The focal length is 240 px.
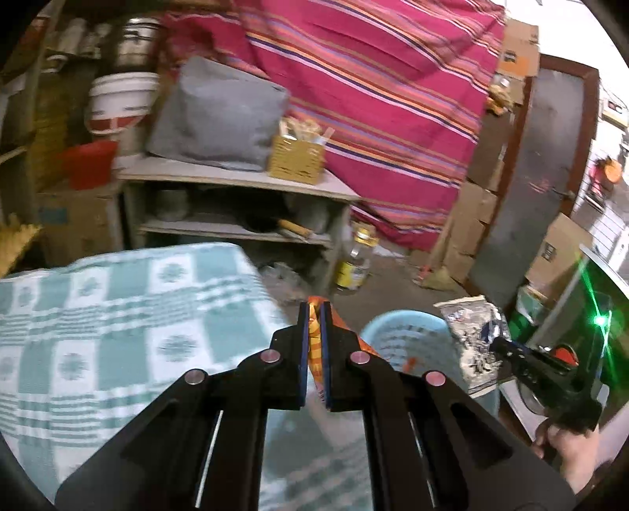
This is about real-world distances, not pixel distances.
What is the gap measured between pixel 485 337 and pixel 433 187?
50.80 inches

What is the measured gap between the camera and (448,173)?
127.6 centimetres

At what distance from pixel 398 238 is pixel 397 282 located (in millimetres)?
273

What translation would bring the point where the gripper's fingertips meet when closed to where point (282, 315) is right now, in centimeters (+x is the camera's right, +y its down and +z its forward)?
(-4.7, 6.0, 21.8)

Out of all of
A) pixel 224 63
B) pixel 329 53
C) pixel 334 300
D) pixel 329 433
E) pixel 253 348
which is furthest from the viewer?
pixel 334 300

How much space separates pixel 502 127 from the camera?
1129mm

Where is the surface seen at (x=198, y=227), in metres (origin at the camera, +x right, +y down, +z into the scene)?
(-0.397, -0.079, 0.764)

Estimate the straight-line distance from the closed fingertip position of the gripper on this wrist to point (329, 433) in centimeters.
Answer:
17.0

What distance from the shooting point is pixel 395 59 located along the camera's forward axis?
2.773 ft

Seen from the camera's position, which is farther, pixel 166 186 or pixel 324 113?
pixel 324 113

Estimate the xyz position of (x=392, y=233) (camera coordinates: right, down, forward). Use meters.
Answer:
(0.475, -0.106, 1.421)

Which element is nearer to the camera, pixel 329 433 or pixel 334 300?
pixel 329 433

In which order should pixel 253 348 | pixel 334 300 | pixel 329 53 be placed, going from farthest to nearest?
1. pixel 334 300
2. pixel 329 53
3. pixel 253 348

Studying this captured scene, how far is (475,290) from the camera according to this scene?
1445 mm

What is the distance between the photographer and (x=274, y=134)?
0.704 metres

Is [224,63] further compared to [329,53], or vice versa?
[329,53]

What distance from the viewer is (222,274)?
38.3 centimetres

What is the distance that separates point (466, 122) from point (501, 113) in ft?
1.353

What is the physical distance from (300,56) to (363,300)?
3.896ft

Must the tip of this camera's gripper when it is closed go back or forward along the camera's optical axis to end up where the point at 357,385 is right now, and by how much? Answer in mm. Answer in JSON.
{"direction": "back", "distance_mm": 64}

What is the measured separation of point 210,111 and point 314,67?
0.503 m

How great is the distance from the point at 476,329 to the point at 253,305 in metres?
0.299

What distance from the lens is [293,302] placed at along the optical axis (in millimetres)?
1055

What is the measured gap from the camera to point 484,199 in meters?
1.353

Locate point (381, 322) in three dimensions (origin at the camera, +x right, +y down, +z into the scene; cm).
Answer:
(10.1, 10.7, 34.4)

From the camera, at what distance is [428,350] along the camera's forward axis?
39.2 cm

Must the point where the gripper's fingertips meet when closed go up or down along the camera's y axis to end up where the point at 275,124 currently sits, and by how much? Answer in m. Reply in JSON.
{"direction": "up", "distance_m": 0.434}
